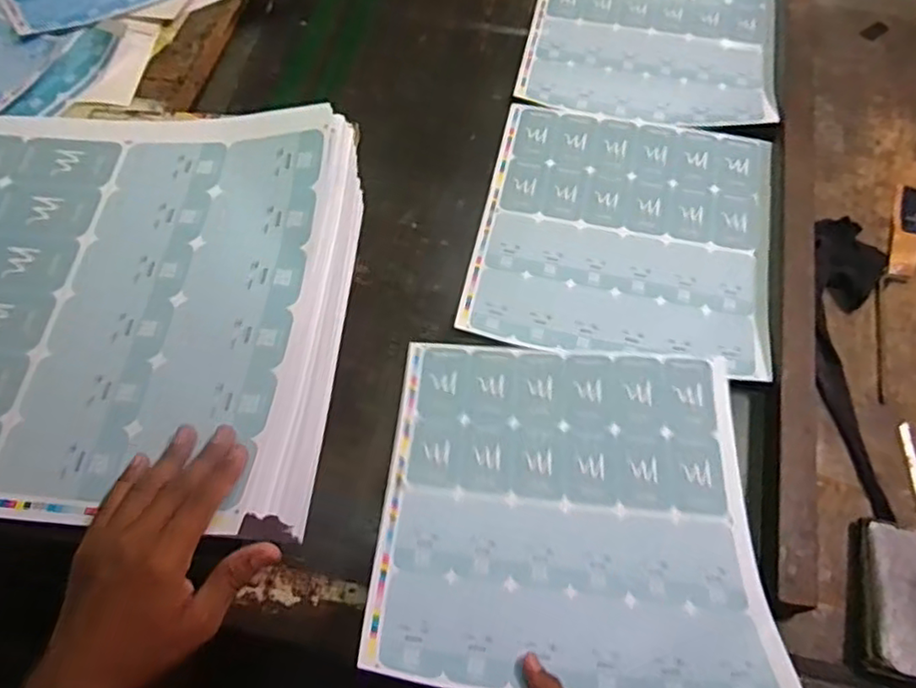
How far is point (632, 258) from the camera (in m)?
0.808
